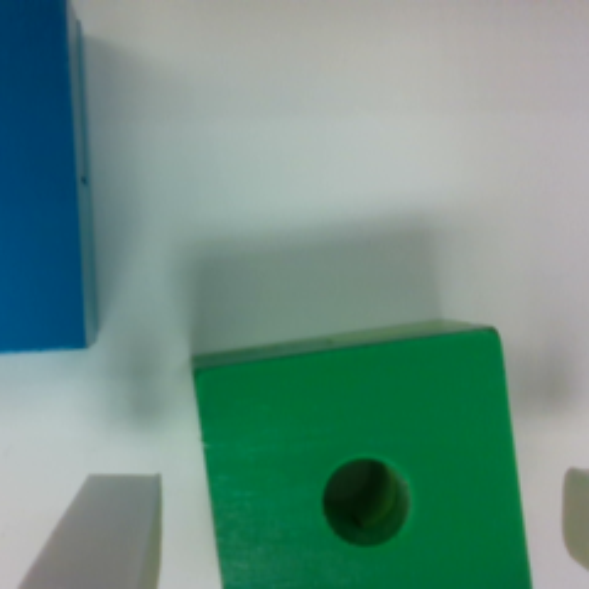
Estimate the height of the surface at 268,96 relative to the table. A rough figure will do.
0 cm
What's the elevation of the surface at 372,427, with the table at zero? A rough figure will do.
3 cm
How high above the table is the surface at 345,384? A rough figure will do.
3 cm
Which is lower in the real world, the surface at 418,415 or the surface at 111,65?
the surface at 111,65
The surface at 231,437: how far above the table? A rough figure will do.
3 cm
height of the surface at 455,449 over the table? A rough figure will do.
3 cm
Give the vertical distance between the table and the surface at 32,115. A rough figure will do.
3 cm
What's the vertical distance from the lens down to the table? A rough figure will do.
17 cm
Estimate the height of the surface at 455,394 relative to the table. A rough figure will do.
3 cm
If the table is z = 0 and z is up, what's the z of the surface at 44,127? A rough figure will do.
3 cm
